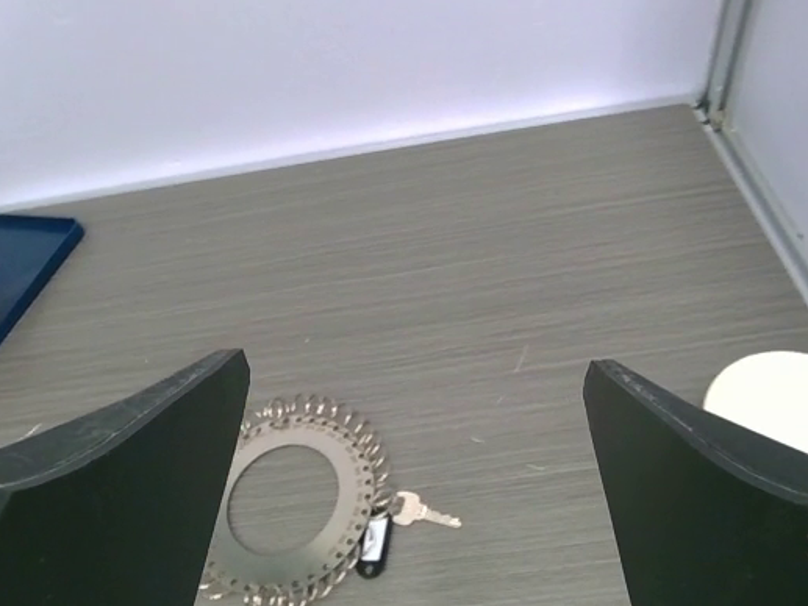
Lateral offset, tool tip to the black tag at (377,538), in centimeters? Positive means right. -2.9
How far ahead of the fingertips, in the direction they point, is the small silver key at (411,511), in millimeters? 80
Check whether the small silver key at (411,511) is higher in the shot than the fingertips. no
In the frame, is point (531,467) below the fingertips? yes
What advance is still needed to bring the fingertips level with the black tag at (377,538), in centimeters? 6.2
